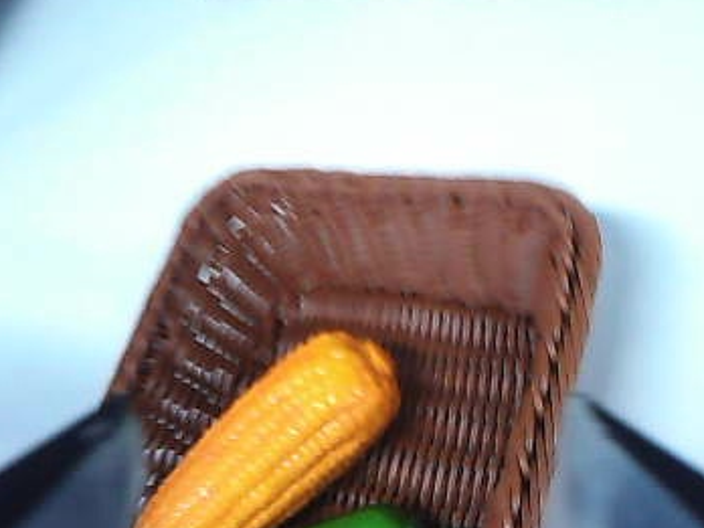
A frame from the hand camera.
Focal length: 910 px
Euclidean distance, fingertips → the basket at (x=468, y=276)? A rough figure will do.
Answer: 27 centimeters
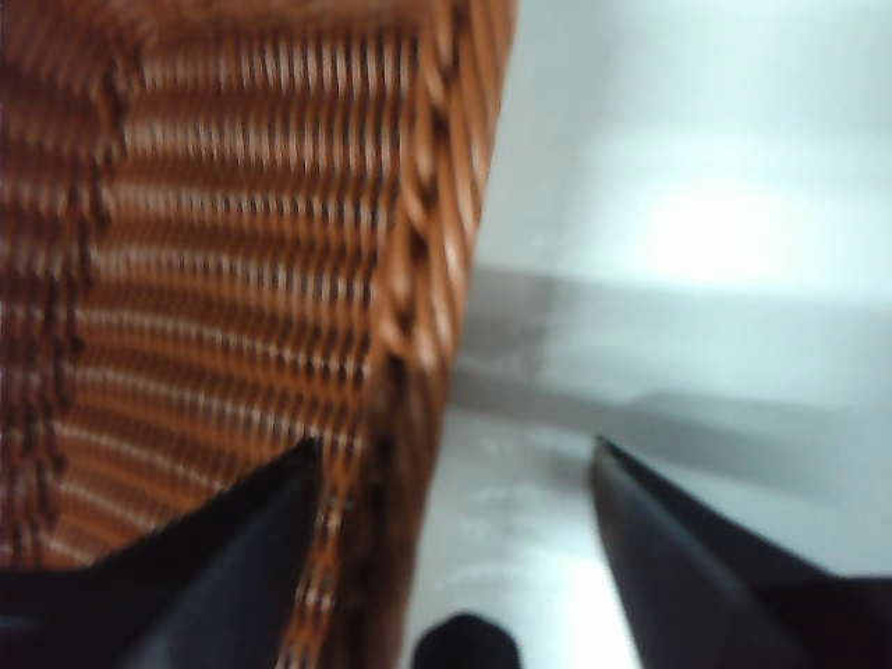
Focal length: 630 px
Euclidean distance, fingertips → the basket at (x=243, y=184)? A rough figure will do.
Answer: 12 centimeters
